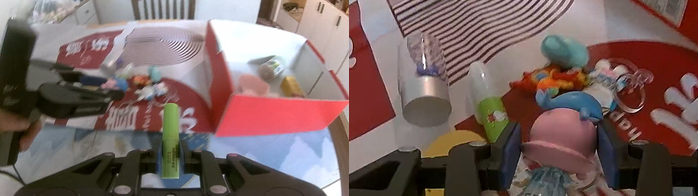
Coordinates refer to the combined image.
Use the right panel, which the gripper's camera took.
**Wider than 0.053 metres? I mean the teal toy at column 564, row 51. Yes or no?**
No

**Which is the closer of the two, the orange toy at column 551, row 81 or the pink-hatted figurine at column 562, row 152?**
pink-hatted figurine

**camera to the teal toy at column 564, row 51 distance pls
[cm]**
24.5

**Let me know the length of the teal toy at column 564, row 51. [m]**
0.040

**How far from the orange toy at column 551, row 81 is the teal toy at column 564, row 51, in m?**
0.027

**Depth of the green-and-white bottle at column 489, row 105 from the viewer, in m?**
0.228

